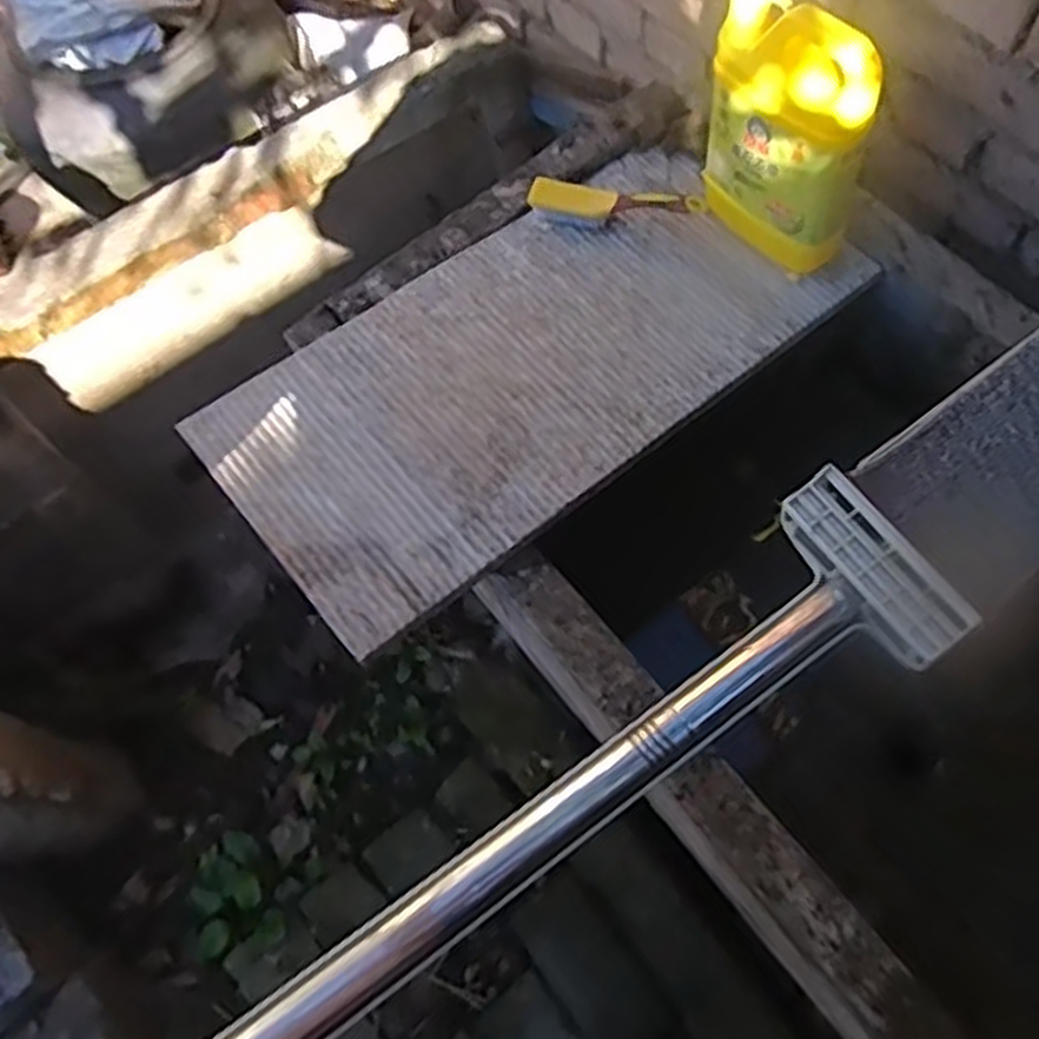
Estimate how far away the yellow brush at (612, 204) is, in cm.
90.0
